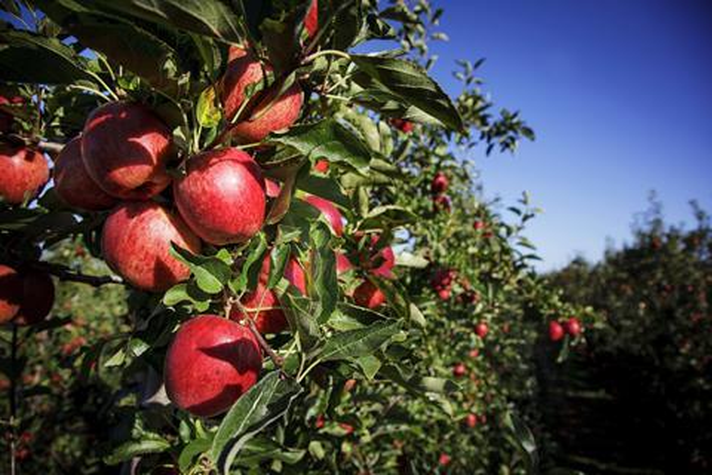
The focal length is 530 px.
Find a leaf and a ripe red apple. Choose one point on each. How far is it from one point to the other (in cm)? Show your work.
Leaf: pixel (408, 86), depth ≈ 37.5 cm
Ripe red apple: pixel (147, 245), depth ≈ 40.7 cm
Difference in the image plane ≈ 22.6 cm
Depth difference = 40.7 - 37.5 = 3.2 cm
Total distance = sqrt(difference in the image plane^2 + depth difference^2) = sqrt(22.6^2 + 3.2^2) = 22.8 cm
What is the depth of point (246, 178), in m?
0.398
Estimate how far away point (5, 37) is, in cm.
37.1
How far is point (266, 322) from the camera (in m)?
0.480
